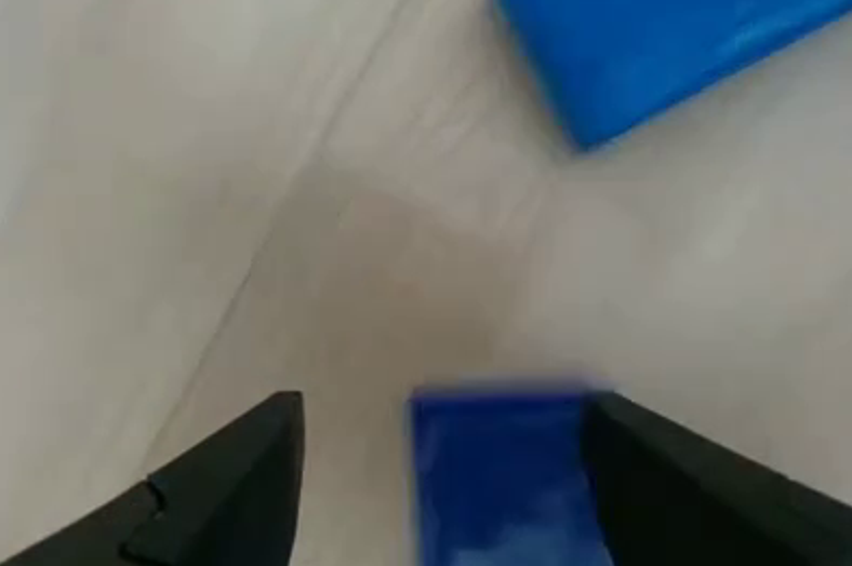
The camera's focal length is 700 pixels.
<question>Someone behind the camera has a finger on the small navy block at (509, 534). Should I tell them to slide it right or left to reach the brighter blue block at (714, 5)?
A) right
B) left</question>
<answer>A) right</answer>
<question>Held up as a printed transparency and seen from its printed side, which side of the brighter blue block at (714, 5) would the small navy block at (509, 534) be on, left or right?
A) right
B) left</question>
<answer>B) left</answer>
